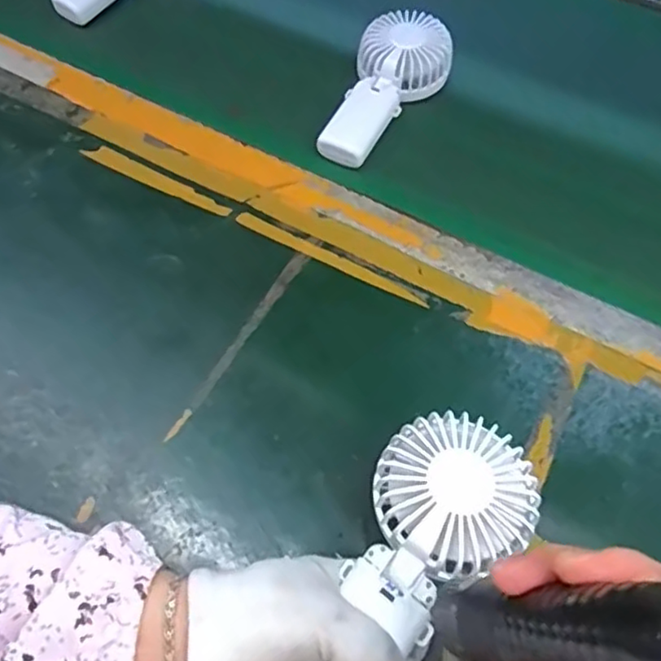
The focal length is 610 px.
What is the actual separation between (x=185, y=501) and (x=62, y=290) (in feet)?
0.61

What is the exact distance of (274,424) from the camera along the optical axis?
0.42 metres

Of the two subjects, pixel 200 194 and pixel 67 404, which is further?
pixel 200 194

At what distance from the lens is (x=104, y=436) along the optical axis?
0.41 m

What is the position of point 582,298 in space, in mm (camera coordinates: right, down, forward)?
(191, -26, 485)

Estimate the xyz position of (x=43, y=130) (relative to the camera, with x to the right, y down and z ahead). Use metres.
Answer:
(-0.258, -0.180, 0.523)

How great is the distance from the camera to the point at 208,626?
294 millimetres

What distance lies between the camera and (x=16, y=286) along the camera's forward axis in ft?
1.47

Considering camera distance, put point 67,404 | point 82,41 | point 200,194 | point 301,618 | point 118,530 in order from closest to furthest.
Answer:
1. point 301,618
2. point 118,530
3. point 67,404
4. point 200,194
5. point 82,41

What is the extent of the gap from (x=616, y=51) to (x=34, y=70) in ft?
1.86

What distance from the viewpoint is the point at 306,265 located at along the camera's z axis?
0.48 m

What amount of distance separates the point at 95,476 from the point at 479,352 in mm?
278

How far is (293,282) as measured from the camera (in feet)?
1.55

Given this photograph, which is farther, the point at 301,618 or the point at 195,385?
the point at 195,385

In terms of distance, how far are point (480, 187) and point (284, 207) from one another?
0.22 metres

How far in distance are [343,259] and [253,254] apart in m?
0.07

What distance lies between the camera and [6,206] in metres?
0.48

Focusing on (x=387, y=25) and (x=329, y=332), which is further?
(x=387, y=25)

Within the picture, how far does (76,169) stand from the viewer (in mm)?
505

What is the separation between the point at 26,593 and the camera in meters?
0.30

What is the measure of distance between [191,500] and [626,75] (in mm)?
559

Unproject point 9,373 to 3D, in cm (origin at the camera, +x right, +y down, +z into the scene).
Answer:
(-22.7, 3.0, 42.2)

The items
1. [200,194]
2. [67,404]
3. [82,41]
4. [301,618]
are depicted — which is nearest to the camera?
[301,618]
